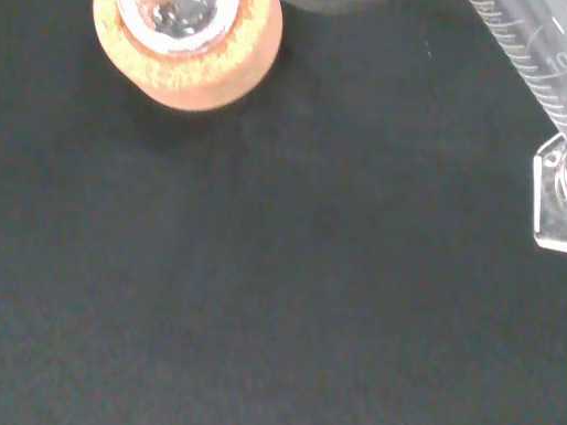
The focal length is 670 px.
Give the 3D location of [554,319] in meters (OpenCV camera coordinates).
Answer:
(0.109, 0.043, 0.275)

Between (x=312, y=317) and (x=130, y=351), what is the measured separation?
0.082 meters

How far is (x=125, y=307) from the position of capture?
0.302m

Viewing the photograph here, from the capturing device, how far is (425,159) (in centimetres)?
29.2

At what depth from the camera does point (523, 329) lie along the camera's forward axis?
276 millimetres

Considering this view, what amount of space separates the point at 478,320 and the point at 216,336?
4.36 inches

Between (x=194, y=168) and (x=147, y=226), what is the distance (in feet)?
0.112

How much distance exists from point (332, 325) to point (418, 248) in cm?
4.9

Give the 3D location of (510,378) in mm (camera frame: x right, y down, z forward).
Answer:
(91, 67, 274)

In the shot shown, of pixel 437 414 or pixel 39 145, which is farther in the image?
pixel 39 145

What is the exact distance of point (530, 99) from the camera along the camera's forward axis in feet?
0.950

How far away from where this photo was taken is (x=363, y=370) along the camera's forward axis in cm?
28.3

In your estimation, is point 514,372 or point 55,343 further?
point 55,343

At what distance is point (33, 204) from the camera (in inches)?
12.42

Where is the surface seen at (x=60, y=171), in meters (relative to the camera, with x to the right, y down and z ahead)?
(-0.104, -0.019, 0.316)

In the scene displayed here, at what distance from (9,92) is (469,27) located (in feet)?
0.708

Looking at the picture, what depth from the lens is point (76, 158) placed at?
0.316 metres

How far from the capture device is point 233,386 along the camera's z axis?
290 mm

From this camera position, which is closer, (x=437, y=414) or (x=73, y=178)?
(x=437, y=414)

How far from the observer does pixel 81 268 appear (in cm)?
30.7

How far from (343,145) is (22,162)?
151 millimetres
